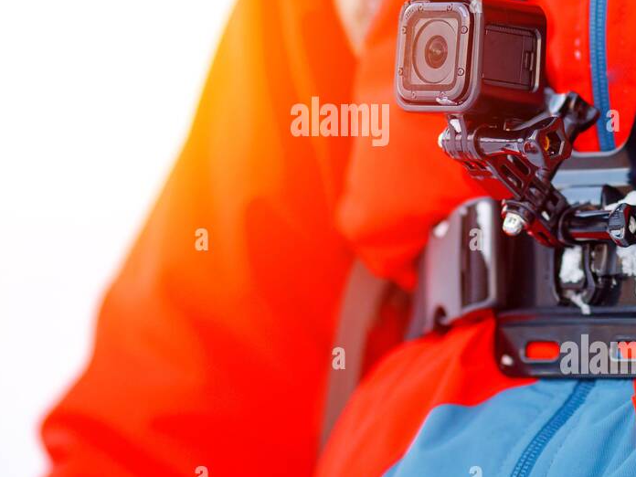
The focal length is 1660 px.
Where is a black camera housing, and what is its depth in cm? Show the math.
Pixel: (471, 55)
Edges: (398, 45), (545, 64)
Size in the image = sqrt((545 - 398)^2 + (64 - 45)^2) = 148 px
Actual size ≈ 4.8 cm
Distance = focal length * actual size / size in the image = 1660 * 4.8 / 148 = 53.8 cm
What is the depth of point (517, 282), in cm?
59.5
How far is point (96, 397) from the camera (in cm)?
68.6
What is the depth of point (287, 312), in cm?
71.0
